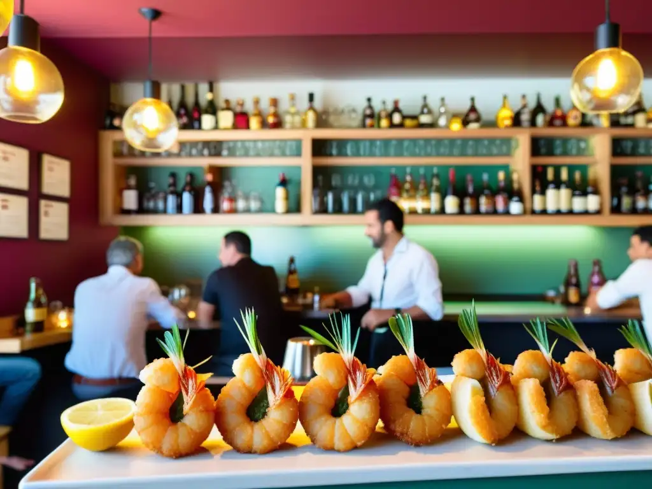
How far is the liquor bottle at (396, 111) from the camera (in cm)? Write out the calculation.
Endpoints: (396, 98), (396, 127)
Physical size ≈ 21.5 cm
Size in pixels = 127 - 98 = 29 px
Focal length ≈ 560 px
Distance = focal length · physical size / size in pixels = 560 · 21.5 / 29 = 415.2 cm
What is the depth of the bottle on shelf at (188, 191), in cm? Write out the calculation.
Endpoints: (188, 172), (188, 214)
Physical size ≈ 31.7 cm
Size in pixels = 214 - 172 = 42 px
Distance = focal length · physical size / size in pixels = 560 · 31.7 / 42 = 422.7 cm
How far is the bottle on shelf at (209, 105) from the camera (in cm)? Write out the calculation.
Endpoints: (209, 81), (209, 130)
Physical size ≈ 37.7 cm
Size in pixels = 130 - 81 = 49 px
Distance = focal length · physical size / size in pixels = 560 · 37.7 / 49 = 430.9 cm
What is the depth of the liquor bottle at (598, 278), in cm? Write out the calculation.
Endpoints: (596, 258), (589, 294)
Physical size ≈ 27.1 cm
Size in pixels = √((596 - 589)² + (294 - 258)²) = 37 px
Distance = focal length · physical size / size in pixels = 560 · 27.1 / 37 = 410.2 cm
